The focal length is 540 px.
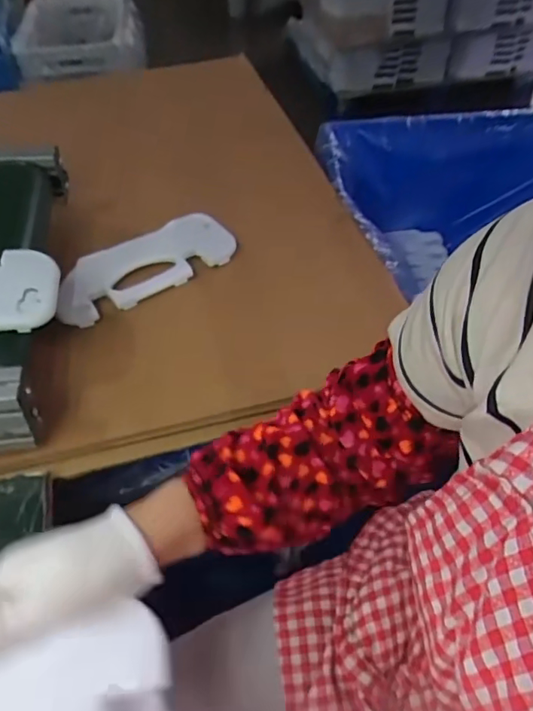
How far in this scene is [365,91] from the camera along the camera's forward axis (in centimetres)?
239.3

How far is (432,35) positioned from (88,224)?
2125 millimetres

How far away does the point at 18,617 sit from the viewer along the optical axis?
0.31 metres

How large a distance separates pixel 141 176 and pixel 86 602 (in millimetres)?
1539

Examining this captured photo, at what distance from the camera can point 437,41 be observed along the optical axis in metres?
2.32

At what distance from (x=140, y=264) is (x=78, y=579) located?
494mm

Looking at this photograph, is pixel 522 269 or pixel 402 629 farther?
pixel 402 629

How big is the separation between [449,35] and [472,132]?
1565 millimetres

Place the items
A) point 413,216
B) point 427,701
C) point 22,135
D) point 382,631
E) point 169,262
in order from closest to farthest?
point 427,701
point 382,631
point 169,262
point 413,216
point 22,135

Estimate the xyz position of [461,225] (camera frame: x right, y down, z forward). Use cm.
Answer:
(43.1, -28.7, 118.7)

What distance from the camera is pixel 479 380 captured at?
0.27 metres

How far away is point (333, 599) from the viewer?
44.4 cm

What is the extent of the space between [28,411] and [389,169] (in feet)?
2.79

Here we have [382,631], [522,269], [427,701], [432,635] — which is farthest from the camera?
[382,631]

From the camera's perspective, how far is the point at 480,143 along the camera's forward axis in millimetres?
1073

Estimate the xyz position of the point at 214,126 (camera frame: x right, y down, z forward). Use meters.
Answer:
(-0.143, -0.627, 1.466)

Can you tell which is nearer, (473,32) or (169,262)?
(169,262)

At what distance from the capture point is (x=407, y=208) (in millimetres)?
1140

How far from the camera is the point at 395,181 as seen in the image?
43.01 inches

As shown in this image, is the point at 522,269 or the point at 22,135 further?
the point at 22,135

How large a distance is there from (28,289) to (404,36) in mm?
2355

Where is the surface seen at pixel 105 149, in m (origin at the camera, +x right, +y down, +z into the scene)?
(-0.461, -0.590, 1.537)

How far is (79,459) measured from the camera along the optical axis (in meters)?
0.56
